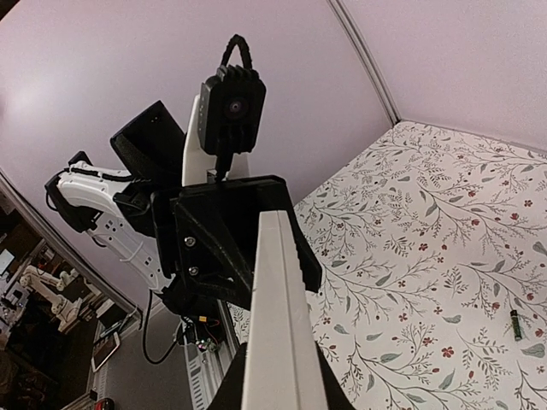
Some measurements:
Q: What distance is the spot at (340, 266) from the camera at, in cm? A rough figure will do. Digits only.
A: 54
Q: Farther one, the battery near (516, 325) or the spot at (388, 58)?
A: spot at (388, 58)
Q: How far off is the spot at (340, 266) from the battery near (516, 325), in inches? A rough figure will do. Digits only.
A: 13
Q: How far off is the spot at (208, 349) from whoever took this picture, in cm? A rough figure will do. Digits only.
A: 55
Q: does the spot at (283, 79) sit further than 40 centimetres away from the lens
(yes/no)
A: Yes.
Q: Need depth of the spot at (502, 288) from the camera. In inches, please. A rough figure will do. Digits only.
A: 12
